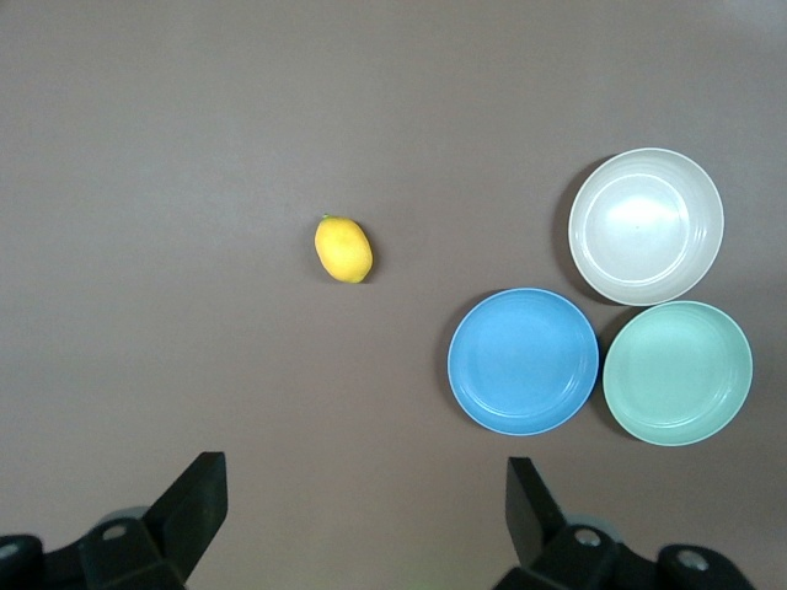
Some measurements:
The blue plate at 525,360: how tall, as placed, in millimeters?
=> about 17 millimetres
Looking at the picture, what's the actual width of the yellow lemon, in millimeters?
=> about 64 millimetres
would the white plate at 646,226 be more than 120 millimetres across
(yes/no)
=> yes
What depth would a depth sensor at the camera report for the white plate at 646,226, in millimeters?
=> about 619 millimetres
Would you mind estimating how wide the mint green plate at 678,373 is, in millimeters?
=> about 197 millimetres
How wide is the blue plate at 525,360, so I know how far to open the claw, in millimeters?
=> about 198 millimetres
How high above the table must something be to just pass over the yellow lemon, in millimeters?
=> about 70 millimetres
